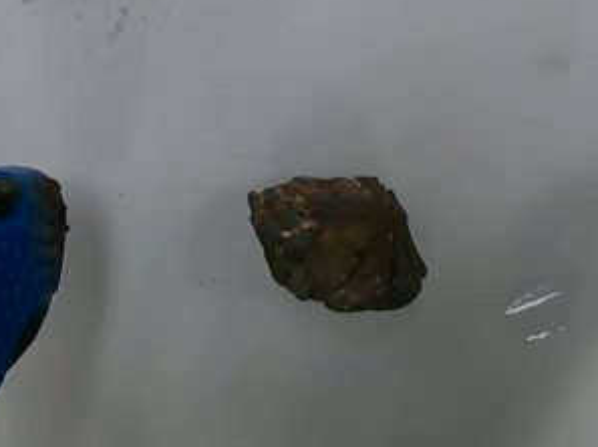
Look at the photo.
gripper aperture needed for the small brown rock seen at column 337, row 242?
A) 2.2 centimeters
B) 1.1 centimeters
A
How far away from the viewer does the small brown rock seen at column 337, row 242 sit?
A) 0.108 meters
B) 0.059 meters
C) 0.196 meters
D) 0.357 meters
A
